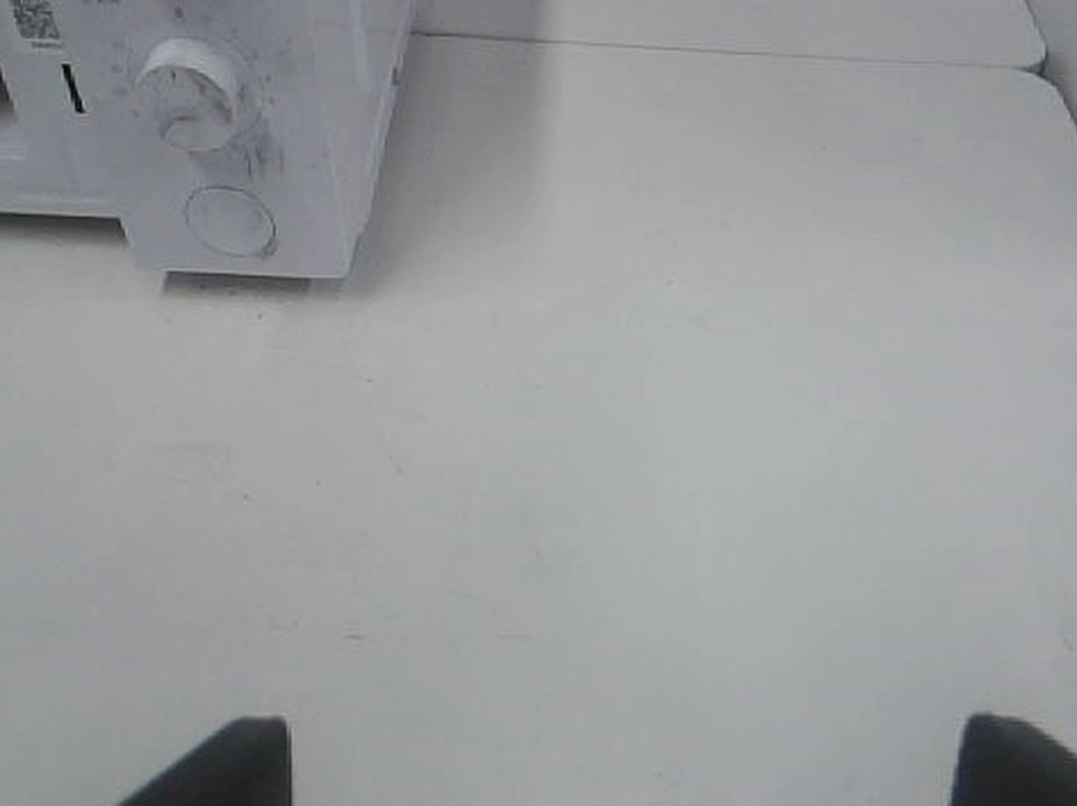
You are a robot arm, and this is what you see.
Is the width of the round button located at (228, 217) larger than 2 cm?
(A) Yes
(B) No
A
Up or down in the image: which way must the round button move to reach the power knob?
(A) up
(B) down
A
